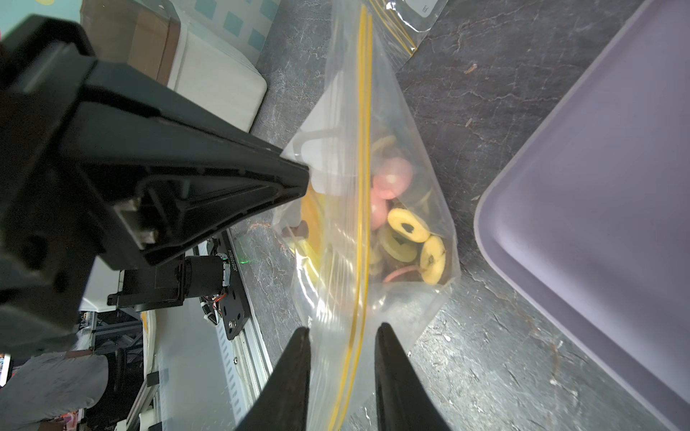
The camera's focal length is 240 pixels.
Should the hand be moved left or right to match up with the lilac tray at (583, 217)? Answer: right
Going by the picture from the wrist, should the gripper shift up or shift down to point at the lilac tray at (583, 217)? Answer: up
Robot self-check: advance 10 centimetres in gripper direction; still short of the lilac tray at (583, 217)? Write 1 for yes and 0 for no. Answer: 0
